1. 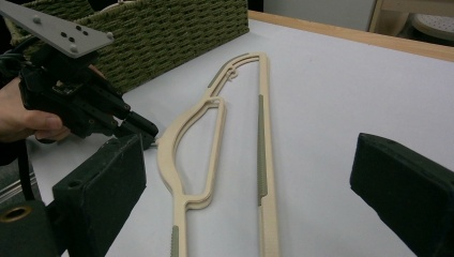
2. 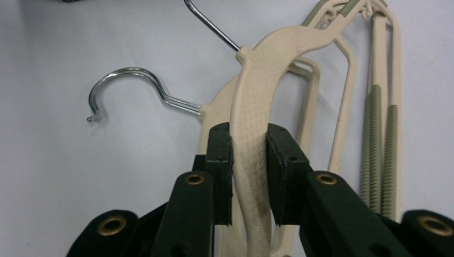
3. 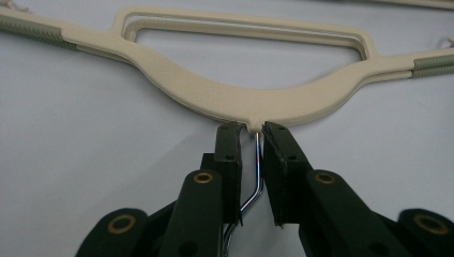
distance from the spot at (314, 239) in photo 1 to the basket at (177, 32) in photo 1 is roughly 361 millimeters
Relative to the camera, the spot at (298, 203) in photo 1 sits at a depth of 202 millimeters.
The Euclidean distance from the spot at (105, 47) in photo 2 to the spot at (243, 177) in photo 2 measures 167 millimeters.
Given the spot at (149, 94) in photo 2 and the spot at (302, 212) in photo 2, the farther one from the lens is the spot at (149, 94) in photo 2.
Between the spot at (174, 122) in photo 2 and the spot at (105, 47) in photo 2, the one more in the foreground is the spot at (174, 122) in photo 2.
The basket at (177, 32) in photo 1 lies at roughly 393 millimeters from the camera.
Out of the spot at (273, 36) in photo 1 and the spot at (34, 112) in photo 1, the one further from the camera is the spot at (273, 36) in photo 1.
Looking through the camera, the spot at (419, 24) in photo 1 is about 1471 millimeters away.
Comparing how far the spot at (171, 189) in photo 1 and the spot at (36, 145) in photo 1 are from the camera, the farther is the spot at (36, 145) in photo 1.
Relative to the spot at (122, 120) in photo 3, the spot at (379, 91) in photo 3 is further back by 25 millimeters.
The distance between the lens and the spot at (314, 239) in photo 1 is 178 millimeters.
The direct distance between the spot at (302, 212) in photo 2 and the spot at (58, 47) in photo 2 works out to 210 millimeters.
